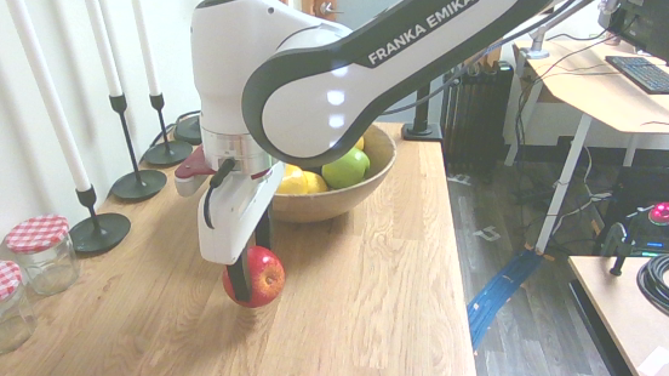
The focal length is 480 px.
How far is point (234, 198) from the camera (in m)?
0.476
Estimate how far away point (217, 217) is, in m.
0.468
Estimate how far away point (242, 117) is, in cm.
47.5
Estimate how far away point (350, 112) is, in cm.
36.4
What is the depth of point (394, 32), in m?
0.342
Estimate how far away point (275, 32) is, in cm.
45.1
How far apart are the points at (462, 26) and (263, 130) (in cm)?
16.4
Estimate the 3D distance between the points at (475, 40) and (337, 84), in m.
0.102
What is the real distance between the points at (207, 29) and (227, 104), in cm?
7.3
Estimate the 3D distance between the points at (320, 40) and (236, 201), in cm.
17.9
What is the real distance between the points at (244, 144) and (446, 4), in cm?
23.4
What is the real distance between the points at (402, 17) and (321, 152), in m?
0.116
